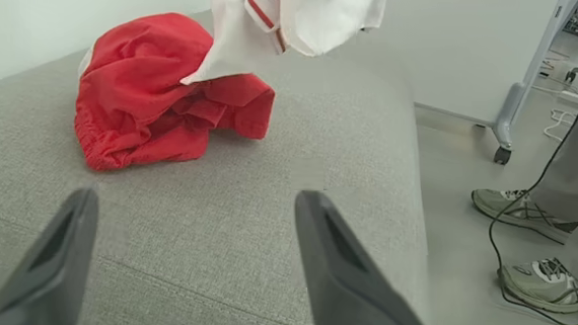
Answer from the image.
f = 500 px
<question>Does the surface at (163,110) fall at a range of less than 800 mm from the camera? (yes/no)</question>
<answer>Yes</answer>
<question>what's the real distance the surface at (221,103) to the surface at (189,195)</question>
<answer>93 mm</answer>
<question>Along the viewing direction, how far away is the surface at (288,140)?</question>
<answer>540 mm</answer>
